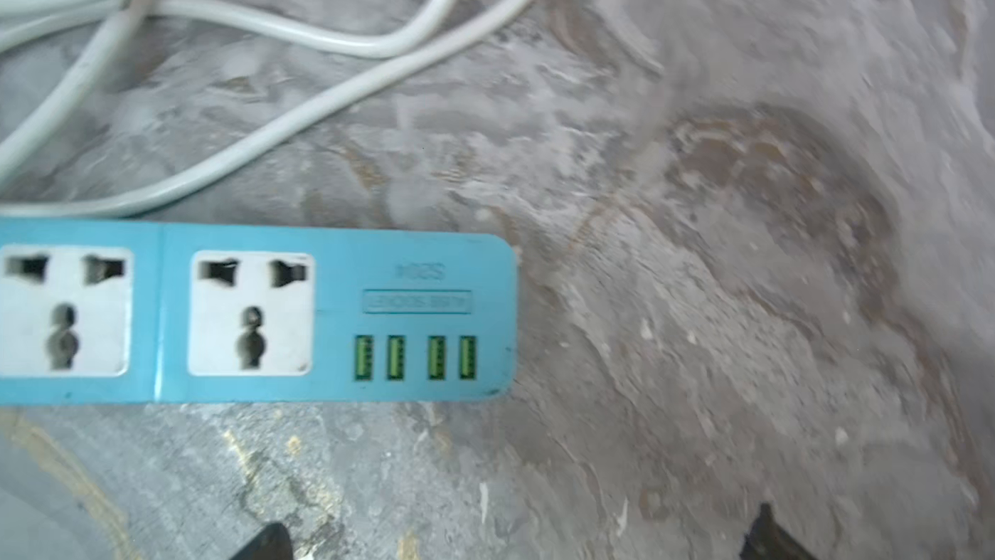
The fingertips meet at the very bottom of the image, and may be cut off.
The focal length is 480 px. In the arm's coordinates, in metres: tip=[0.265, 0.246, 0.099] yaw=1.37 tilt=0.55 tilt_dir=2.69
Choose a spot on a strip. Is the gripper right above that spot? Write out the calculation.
Strip: pixel (225, 314)
Spot straight below the gripper: (491, 438)
Offset right in the picture ~ -0.081 m
Offset up in the picture ~ 0.043 m
Picture right, in the arm's axes = (cos(yaw), sin(yaw)) = (cos(1.37), sin(1.37)) = (0.199, 0.980)
Picture up, in the arm's axes = (-sin(yaw), cos(yaw)) = (-0.980, 0.199)
Move = offset right * picture right + offset up * picture up = -0.081 * (0.199, 0.980) + 0.043 * (-0.980, 0.199) = (-0.058, -0.071) m
New position = tip + move = (0.265, 0.246) + (-0.058, -0.071) = (0.207, 0.175) m
Length of the move = sqrt((-0.058)**2 + (-0.071)**2) = 0.092 m
Lined up (within 0.02 m)? 0.092 >= 0.02, so no
